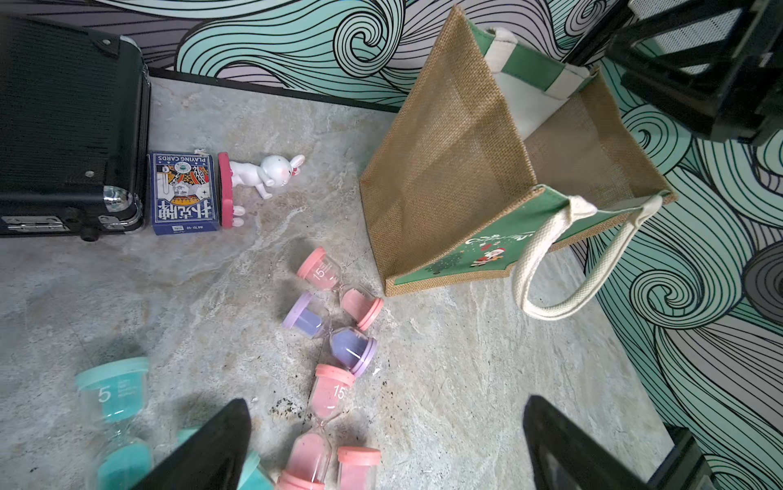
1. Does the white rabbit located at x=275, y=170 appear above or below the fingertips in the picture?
Above.
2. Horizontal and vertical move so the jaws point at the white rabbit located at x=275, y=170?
Left by 0.136 m and up by 0.016 m.
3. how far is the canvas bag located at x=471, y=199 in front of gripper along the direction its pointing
Around 0.173 m.
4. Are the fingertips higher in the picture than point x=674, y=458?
Yes.
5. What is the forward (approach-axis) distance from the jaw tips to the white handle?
Around 0.137 m.
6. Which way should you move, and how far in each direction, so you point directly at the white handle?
Right by 0.149 m and up by 0.019 m.
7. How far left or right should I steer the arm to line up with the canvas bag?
Right by 0.076 m.
